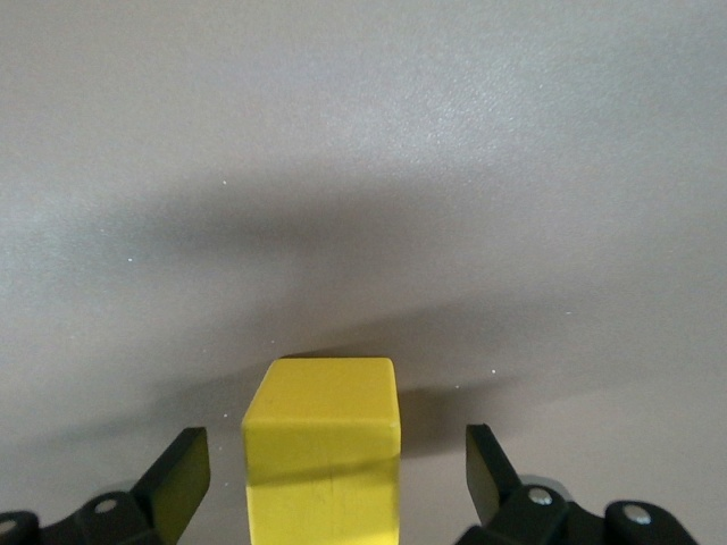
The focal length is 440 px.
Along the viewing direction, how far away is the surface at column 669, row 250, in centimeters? 17.2 centimeters
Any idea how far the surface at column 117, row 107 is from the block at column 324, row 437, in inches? 5.6 inches
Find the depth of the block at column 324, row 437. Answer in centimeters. 13.9 centimeters
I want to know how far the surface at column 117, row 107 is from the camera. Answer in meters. 0.162 meters
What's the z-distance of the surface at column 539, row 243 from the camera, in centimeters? 17.2 centimeters
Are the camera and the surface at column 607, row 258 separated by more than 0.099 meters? Yep
